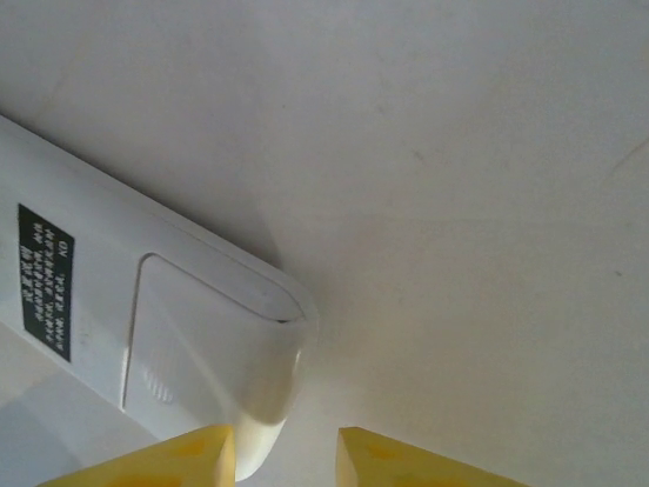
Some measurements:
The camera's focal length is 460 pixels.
### need to line the fingers up with the black label located at (45, 246), which way, left or right?
left

### Depth estimate for the black label located at (45, 246), please. In centimeters, please. Roughly is fine.
10 cm

